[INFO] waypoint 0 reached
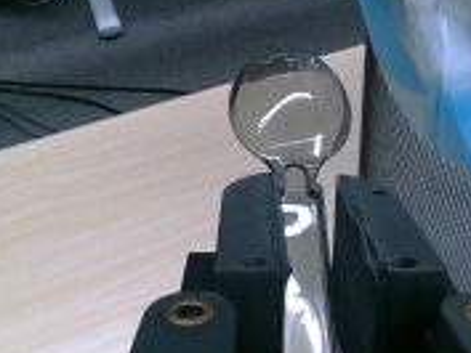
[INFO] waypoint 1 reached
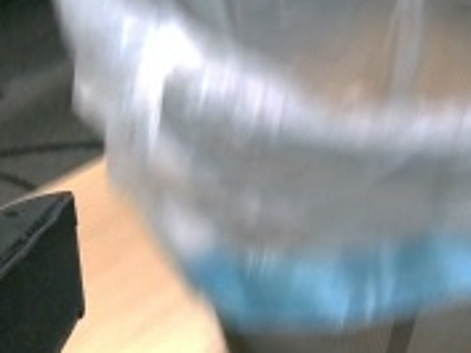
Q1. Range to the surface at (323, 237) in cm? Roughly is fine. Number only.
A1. 17

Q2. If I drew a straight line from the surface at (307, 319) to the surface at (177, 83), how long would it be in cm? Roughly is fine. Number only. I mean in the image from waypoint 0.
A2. 153

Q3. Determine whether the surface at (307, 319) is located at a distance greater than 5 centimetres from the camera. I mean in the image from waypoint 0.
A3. yep

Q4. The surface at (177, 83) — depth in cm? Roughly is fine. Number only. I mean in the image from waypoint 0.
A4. 158

